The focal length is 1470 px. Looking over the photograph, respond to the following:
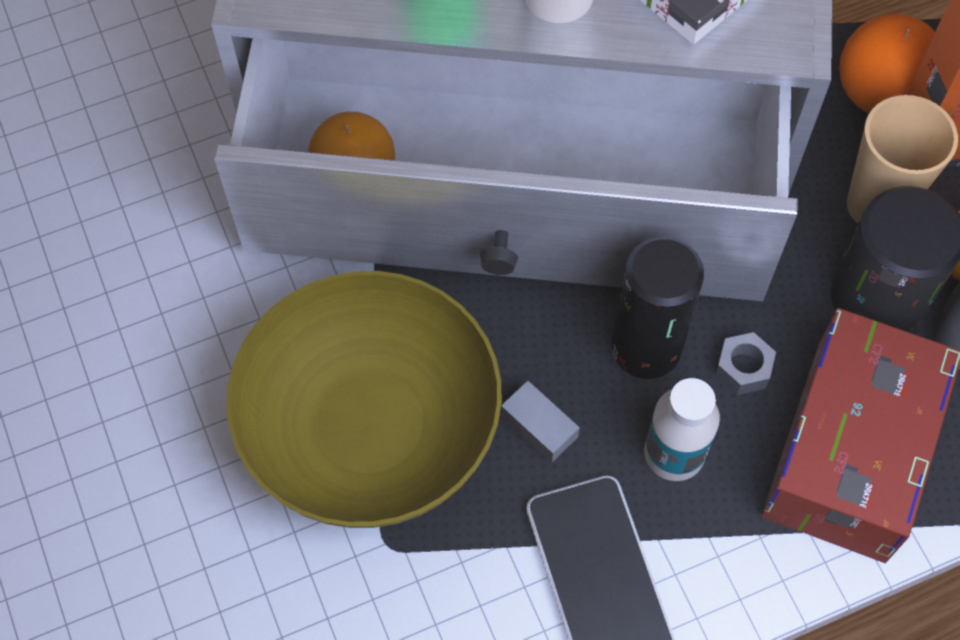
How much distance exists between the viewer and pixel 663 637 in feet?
3.336

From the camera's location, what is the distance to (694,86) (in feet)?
3.778

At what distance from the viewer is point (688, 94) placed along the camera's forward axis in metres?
1.162

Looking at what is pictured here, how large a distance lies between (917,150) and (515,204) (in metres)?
0.329

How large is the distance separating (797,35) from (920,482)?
12.70 inches

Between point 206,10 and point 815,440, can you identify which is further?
point 206,10

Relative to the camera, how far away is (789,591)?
1.039 metres

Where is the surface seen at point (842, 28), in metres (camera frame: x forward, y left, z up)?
(1.242, -0.306, 0.246)

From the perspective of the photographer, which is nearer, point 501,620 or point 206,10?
point 501,620

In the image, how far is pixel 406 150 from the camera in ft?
3.856

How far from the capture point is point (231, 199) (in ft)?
3.498

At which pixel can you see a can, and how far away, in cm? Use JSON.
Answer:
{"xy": [656, 306], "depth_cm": 99.1}

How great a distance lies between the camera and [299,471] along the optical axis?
1.064 meters

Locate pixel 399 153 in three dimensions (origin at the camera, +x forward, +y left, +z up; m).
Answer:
(1.174, 0.064, 0.133)

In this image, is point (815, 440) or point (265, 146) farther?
point (265, 146)

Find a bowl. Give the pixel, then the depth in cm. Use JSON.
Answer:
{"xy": [364, 399], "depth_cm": 109.7}

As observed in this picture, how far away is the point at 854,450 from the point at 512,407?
24.4cm

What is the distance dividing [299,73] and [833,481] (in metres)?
0.533

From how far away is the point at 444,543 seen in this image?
1054 mm
